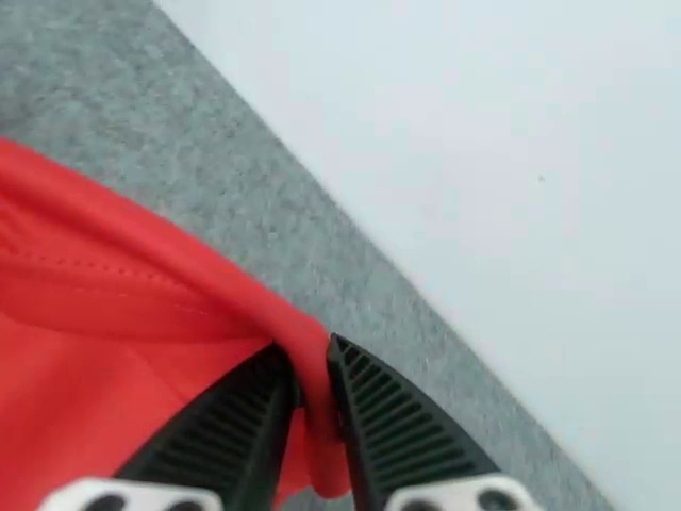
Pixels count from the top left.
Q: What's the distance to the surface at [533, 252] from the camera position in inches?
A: 12.9 inches
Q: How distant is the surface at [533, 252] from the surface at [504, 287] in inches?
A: 1.5 inches
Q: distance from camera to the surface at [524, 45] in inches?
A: 10.3 inches
